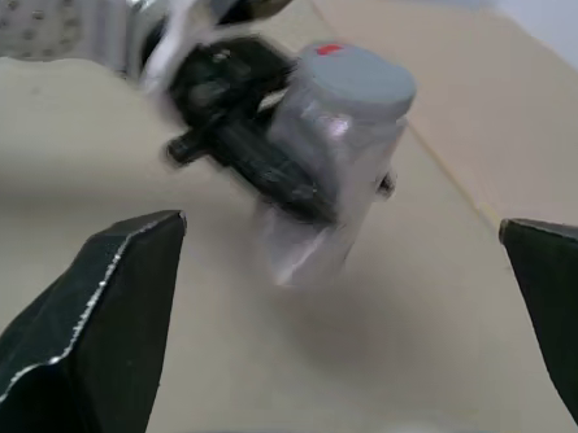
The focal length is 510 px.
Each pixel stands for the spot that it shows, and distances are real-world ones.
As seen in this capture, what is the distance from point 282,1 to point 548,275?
19.1 centimetres

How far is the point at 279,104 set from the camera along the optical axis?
0.781 feet

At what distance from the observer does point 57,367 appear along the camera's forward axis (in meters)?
0.059

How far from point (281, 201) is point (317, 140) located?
32 mm

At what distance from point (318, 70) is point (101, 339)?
17.1 centimetres

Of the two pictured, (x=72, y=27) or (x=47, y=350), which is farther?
(x=72, y=27)

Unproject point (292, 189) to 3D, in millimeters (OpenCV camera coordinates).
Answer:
(2, -12, 230)

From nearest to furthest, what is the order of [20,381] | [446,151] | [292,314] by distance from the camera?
1. [20,381]
2. [292,314]
3. [446,151]

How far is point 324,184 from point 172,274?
14.5cm

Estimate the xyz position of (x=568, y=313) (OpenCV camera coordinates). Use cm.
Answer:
(4.4, 1.5, 8.1)

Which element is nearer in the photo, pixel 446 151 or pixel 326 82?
pixel 326 82

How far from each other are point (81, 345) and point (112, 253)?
15 millimetres

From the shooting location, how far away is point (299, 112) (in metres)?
0.224

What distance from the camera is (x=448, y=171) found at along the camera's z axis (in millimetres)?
483

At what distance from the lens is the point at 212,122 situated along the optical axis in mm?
244

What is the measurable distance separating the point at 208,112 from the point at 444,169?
0.306 m

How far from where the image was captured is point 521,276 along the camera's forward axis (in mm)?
97

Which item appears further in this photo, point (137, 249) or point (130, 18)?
point (130, 18)

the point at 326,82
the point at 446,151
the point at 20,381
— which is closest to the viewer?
the point at 20,381

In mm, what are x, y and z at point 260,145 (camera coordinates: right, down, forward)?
(-13, -33, 238)

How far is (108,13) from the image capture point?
26.9 centimetres

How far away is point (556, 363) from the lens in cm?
8.6

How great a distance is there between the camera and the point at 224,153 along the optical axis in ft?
0.810
